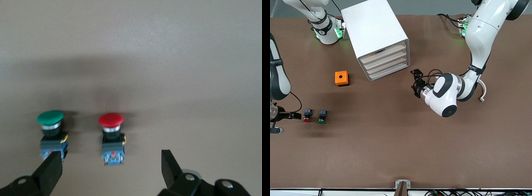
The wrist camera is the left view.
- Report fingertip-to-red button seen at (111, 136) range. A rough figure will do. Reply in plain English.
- Straight-line range from the fingertips to the red button seen at (111, 136): 103mm.
